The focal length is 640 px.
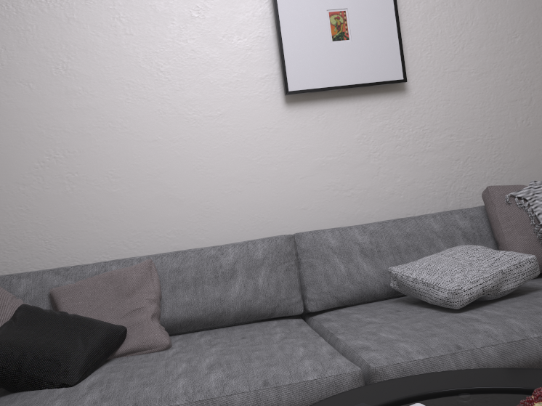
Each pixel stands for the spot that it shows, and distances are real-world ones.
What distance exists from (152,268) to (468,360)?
1.20 meters

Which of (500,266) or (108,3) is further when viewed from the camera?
(108,3)

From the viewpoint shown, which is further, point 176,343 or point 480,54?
point 480,54

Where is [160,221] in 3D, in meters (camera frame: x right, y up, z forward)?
(-0.49, -0.08, 2.84)

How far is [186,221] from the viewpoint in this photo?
2.86 meters

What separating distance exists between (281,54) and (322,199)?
2.24 feet

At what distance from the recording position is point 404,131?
9.90 ft

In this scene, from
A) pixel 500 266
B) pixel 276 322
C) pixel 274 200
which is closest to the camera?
pixel 500 266

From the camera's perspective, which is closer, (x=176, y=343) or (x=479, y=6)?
(x=176, y=343)

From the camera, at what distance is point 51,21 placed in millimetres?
2753

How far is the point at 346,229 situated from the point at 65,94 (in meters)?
1.33

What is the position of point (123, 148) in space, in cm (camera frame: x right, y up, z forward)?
(-65, 24, 281)

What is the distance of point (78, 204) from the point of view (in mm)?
2783

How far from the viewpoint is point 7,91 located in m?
2.73

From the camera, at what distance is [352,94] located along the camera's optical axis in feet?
9.75

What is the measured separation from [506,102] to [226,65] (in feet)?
4.49

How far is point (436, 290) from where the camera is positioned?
2236 mm

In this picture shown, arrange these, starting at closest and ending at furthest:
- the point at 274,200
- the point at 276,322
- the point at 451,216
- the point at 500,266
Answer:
the point at 500,266 → the point at 276,322 → the point at 451,216 → the point at 274,200

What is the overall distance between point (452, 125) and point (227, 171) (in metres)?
1.10

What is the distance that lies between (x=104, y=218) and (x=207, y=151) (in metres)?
0.53

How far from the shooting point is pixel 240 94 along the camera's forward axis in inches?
114

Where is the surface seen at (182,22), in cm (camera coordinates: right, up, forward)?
(-39, 81, 284)

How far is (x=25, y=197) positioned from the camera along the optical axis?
9.01ft
